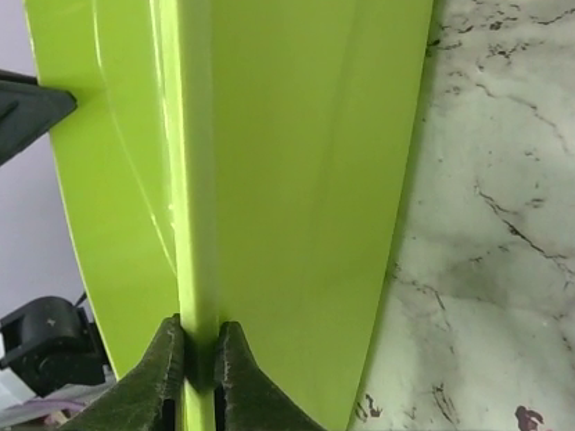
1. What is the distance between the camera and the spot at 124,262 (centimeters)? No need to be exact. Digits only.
33
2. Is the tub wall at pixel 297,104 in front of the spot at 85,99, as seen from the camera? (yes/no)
yes
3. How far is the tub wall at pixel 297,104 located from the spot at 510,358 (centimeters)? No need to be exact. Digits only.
9
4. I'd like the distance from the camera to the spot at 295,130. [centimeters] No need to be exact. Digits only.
14
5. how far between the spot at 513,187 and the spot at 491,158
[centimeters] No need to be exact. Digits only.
1
